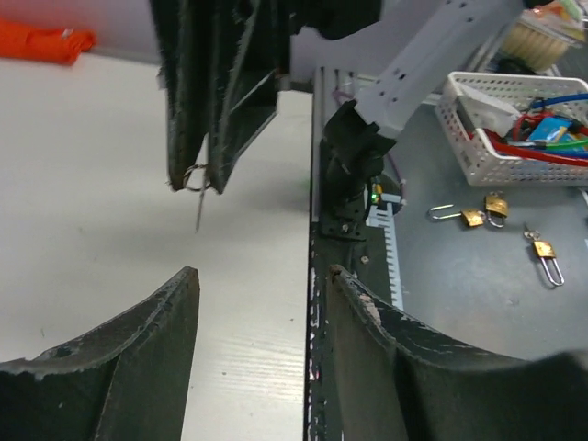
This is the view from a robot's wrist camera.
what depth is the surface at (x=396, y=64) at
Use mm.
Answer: 490
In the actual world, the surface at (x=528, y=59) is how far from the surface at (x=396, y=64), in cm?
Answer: 57.8
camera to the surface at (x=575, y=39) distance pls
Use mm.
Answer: 846
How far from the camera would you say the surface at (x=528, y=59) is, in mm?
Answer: 892
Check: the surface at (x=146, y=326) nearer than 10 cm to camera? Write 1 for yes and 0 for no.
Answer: 1
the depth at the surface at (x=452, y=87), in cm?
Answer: 73.7
